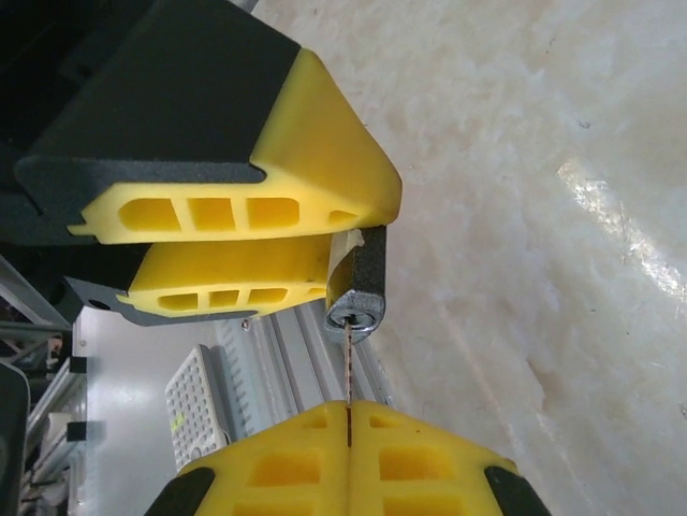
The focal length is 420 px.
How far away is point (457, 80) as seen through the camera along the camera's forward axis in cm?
27.3

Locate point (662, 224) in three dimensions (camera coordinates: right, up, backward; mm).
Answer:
(137, 17, -180)

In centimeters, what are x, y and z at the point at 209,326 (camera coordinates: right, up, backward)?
(-13.8, -6.6, -43.6)

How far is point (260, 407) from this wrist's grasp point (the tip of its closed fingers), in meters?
0.28

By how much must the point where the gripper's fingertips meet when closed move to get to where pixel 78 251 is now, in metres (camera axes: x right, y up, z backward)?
(-0.070, 0.038, -0.016)

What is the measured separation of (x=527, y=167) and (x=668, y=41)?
0.08 m

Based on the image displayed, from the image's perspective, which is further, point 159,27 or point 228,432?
point 228,432

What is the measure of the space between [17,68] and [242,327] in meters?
0.33

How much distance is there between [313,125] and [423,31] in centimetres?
27.0

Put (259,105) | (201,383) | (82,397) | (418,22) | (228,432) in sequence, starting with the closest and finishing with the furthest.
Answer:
(259,105)
(418,22)
(228,432)
(201,383)
(82,397)

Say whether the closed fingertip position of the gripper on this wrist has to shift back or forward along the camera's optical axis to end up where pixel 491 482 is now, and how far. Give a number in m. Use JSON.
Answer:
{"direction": "back", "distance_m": 0.033}

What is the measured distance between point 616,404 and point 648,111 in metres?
0.13

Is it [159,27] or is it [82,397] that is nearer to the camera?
[159,27]

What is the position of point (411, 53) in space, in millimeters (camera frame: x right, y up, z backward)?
(50, 153, -308)

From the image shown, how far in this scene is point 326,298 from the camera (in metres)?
0.10

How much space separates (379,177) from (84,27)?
68mm

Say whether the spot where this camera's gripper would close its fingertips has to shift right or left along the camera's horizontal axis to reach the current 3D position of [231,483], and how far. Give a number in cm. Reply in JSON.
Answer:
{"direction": "left", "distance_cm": 1.7}

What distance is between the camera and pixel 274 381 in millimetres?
343

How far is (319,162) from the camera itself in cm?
8.2

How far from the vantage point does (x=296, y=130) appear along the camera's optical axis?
0.08m

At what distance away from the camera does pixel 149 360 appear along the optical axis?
524mm

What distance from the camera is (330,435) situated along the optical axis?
7.3 centimetres

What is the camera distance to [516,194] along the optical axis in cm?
22.9

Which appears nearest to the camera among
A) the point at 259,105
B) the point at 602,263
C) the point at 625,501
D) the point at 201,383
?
the point at 259,105

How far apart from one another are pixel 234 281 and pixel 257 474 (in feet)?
0.18

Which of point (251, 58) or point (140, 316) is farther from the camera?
point (140, 316)

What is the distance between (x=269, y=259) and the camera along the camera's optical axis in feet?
0.39
